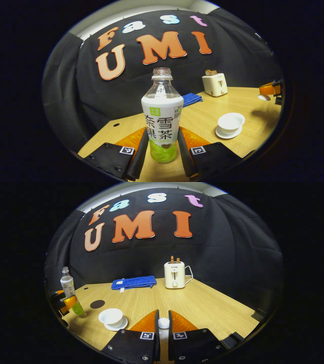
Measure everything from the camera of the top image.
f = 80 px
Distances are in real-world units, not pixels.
| point-to-point distance pixel (192, 53)–pixel (107, 54) | 702 mm. |
| lens-to-pixel (124, 115) distance | 571 mm. |
| pixel (192, 53) range from camera | 564 mm. |
| pixel (158, 117) z-depth | 86 mm. |
| sensor-to-pixel (178, 102) distance | 87 mm. |
